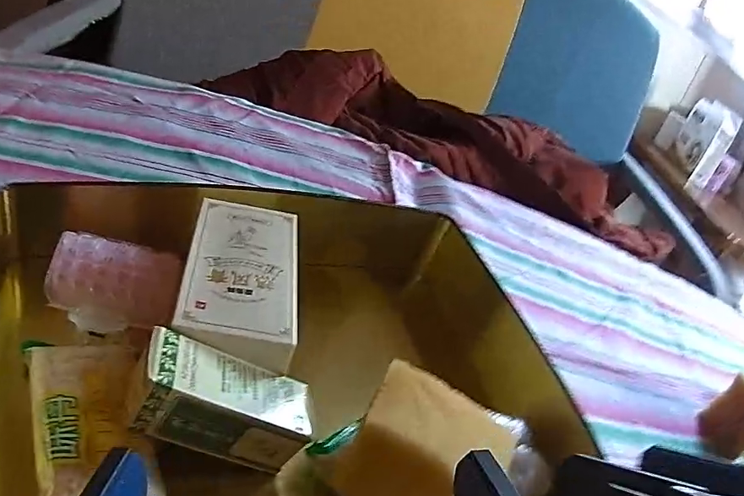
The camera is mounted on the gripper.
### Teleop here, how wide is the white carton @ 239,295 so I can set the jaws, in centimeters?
5.3

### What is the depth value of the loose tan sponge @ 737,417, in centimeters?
33.4

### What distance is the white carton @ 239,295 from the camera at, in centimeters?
22.6

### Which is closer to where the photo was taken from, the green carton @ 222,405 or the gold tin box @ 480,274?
green carton

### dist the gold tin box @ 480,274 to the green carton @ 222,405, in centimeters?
18.6

